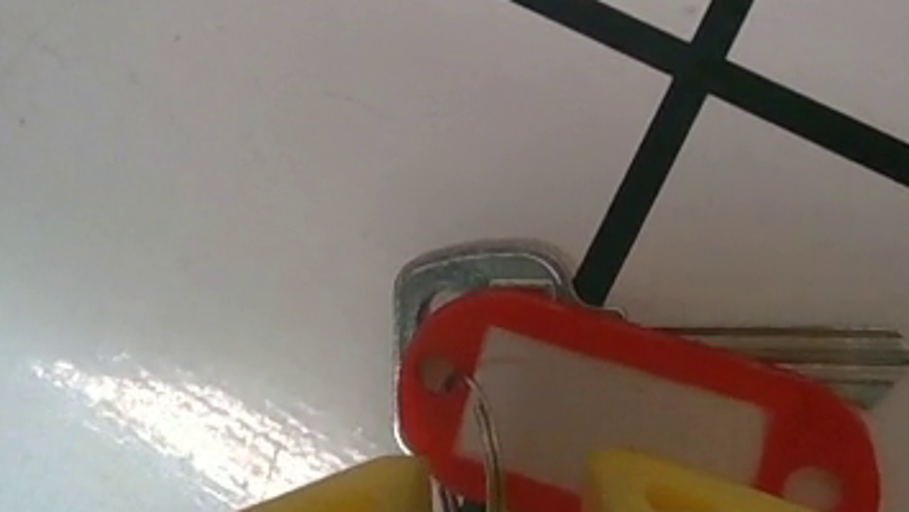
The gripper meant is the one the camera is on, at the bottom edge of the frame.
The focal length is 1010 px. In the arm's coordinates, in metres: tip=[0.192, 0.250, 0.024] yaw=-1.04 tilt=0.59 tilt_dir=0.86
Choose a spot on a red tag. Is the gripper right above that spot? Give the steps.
Red tag: pixel (690, 410)
Going straight down, the gripper lands at: (532, 471)
Offset right in the picture ≈ 0.017 m
Offset up in the picture ≈ 0.007 m
Picture right, in the arm's axes = (cos(yaw), sin(yaw)) = (cos(-1.04), sin(-1.04)) = (0.506, -0.862)
Picture up, in the arm's axes = (-sin(yaw), cos(yaw)) = (0.862, 0.506)
Move = offset right * picture right + offset up * picture up = 0.017 * (0.506, -0.862) + 0.007 * (0.862, 0.506) = (0.015, -0.011) m
Target = tip + move = (0.192, 0.250) + (0.015, -0.011) = (0.207, 0.239) m
Distance to move = sqrt(0.015^2 + (-0.011)^2) = 0.019 m
Lined up (within 0.02 m)? 0.019 < 0.02, so yes
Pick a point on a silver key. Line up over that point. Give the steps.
Silver key: pixel (805, 349)
Going straight down, the gripper lands at: (532, 471)
Offset right in the picture ≈ 0.029 m
Offset up in the picture ≈ 0.013 m
Picture right, in the arm's axes = (cos(yaw), sin(yaw)) = (cos(-1.04), sin(-1.04)) = (0.506, -0.862)
Picture up, in the arm's axes = (-sin(yaw), cos(yaw)) = (0.862, 0.506)
Move = offset right * picture right + offset up * picture up = 0.029 * (0.506, -0.862) + 0.013 * (0.862, 0.506) = (0.026, -0.018) m
Target = tip + move = (0.192, 0.250) + (0.026, -0.018) = (0.218, 0.232) m
Distance to move = sqrt(0.026^2 + (-0.018)^2) = 0.032 m
Lined up to begin with (within 0.02 m)? 0.032 >= 0.02, so no
